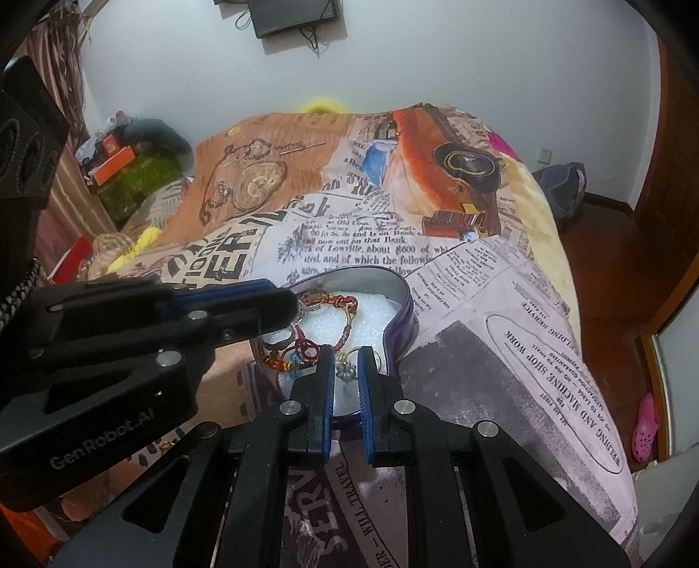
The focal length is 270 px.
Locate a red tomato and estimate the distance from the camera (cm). There isn't a red tomato in this view.
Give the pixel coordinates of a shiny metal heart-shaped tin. 403,306
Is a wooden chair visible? no
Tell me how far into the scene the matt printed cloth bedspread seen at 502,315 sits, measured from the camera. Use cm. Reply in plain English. Its depth is about 15.2 centimetres.
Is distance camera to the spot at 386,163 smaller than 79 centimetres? yes
